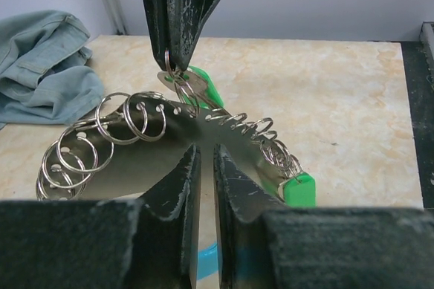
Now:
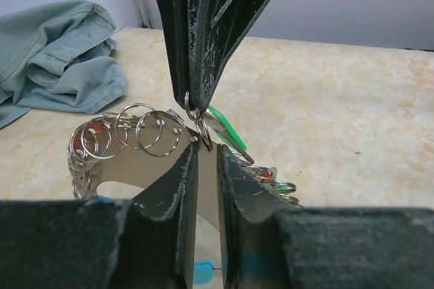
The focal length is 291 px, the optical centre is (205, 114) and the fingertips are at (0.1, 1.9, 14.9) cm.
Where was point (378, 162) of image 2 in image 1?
[354, 151]
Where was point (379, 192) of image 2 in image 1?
[356, 180]
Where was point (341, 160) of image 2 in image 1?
[319, 153]
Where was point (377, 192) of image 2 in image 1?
[355, 180]
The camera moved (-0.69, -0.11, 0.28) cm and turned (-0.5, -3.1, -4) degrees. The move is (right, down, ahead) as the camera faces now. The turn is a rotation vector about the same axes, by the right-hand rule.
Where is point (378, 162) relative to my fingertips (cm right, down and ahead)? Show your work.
In image 1: (354, 151)
Lens distortion: small
Corrected for the turn = (354, 151) rotated by (0.5, 3.1, 4) degrees = (371, 161)
Shift in x = 371 − 378 = -7 px, too small to triangulate
Depth by eye ≈ 32.8 cm
Right of the camera ≈ 19.7 cm
Down from the camera ≈ 5.5 cm
From the fingertips = (right, down, depth) − fingertips = (19.7, 5.5, 32.8) − (0.1, 1.9, 14.9) = (19.6, 3.6, 17.9) cm
Is that point where the fingertips would close? no
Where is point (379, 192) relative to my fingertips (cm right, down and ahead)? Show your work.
In image 1: (356, 180)
Lens distortion: small
Corrected for the turn = (356, 180) rotated by (0.5, 3.1, 4) degrees = (371, 190)
Shift in x = 371 − 379 = -8 px, too small to triangulate
Depth by eye ≈ 29.7 cm
Right of the camera ≈ 17.9 cm
Down from the camera ≈ 8.1 cm
From the fingertips = (right, down, depth) − fingertips = (17.9, 8.1, 29.7) − (0.1, 1.9, 14.9) = (17.8, 6.2, 14.8) cm
Is that point where the fingertips would close? no
